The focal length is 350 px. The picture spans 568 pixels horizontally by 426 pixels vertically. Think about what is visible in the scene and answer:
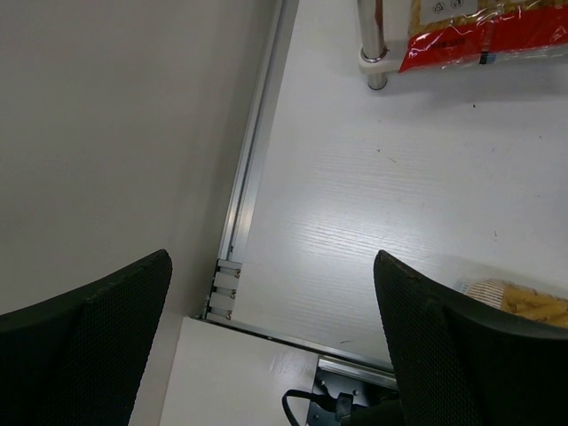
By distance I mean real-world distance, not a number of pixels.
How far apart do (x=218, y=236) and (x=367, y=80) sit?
0.302 m

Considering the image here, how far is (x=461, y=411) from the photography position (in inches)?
2.81

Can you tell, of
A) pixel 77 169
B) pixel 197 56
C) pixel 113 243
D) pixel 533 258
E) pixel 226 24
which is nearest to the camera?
pixel 77 169

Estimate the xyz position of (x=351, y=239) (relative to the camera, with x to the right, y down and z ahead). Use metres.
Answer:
(0.084, 0.029, 0.441)

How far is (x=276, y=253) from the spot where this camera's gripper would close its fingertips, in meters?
0.319

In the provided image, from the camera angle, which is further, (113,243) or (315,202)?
(315,202)

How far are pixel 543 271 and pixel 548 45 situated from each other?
22.8 centimetres

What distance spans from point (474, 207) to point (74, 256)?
0.422 metres

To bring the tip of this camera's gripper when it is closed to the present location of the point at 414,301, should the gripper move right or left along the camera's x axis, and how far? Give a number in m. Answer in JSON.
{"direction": "right", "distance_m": 0.042}

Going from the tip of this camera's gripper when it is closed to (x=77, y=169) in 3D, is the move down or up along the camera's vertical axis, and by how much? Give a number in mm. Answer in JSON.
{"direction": "up", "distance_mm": 57}

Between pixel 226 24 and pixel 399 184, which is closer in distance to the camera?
pixel 399 184

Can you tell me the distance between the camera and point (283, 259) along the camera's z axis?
0.463 meters

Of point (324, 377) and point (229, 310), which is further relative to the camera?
point (229, 310)

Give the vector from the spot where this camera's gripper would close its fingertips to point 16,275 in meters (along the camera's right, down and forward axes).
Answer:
(-0.196, 0.028, 0.111)

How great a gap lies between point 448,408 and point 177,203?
39.7 cm

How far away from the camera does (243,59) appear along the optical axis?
52.2 centimetres

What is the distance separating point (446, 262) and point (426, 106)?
19.8 centimetres

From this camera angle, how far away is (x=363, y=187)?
0.448m

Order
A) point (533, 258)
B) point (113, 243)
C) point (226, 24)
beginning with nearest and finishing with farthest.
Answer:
point (113, 243)
point (533, 258)
point (226, 24)

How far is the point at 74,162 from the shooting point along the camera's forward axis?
294mm

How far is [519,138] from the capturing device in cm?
40.4

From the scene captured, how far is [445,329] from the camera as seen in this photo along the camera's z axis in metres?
0.076

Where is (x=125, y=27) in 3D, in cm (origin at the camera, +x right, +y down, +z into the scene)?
(-14.8, -17.7, 32.2)

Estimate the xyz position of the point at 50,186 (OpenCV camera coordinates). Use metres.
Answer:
(-0.187, -0.024, 0.276)

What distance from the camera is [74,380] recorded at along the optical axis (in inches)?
3.35

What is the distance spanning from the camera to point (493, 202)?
400 mm

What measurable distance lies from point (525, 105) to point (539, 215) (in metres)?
0.133
